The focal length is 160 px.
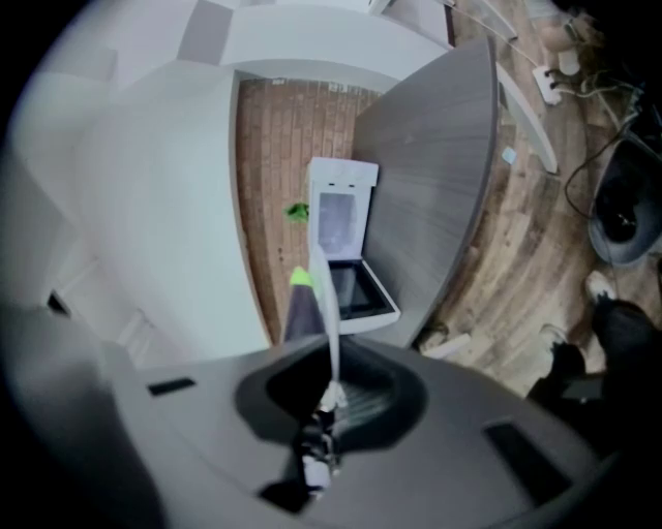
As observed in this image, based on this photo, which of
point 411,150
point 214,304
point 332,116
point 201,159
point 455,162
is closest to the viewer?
point 455,162

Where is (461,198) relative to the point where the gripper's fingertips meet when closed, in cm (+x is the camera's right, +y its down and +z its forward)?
(25.3, -17.0, 12.8)

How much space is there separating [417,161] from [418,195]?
3.63 inches

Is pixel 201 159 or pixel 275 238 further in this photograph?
pixel 275 238

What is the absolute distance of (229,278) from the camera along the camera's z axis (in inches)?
35.22

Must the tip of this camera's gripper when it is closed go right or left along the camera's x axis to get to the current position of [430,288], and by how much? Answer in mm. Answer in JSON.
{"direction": "right", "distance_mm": 241}

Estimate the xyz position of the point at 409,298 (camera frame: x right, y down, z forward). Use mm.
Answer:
(219, 108, 411)

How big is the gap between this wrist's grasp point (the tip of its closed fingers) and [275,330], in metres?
1.580

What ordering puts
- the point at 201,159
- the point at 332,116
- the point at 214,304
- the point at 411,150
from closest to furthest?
1. the point at 411,150
2. the point at 201,159
3. the point at 332,116
4. the point at 214,304

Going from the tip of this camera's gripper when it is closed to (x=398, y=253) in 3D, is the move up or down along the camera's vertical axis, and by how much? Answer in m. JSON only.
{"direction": "up", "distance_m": 0.073}

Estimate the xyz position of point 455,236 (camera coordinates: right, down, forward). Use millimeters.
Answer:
(244, -48, 259)

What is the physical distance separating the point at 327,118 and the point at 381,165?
0.506 m

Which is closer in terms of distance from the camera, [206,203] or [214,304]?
[206,203]

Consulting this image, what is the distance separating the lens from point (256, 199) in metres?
0.842

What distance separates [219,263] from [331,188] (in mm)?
800

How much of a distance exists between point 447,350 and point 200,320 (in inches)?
73.29

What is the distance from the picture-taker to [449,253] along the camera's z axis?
278mm

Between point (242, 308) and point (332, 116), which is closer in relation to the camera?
point (332, 116)

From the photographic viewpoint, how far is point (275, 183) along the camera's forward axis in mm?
817

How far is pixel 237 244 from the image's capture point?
80.0 centimetres

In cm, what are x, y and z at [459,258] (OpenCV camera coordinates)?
(25.7, -0.3, 26.2)

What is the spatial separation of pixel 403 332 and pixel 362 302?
6.31 inches

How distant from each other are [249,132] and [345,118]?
21.09 inches

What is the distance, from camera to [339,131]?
723 mm

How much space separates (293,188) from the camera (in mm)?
848

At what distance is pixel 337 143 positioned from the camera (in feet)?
2.476

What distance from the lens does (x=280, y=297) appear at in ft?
4.046
